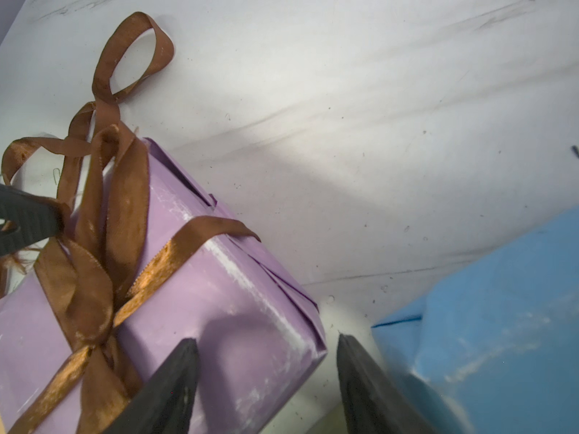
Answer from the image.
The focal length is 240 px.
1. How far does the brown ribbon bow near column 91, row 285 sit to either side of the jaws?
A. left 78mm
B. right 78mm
A
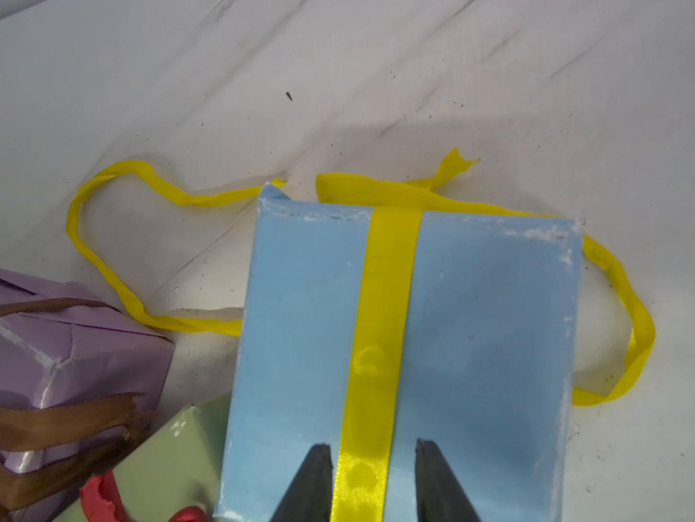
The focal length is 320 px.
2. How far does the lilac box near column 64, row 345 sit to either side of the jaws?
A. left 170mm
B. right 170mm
A
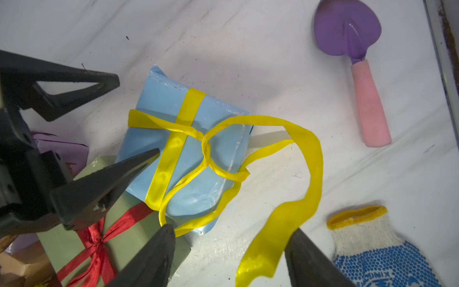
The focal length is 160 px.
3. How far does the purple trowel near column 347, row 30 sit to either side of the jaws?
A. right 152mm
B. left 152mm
A
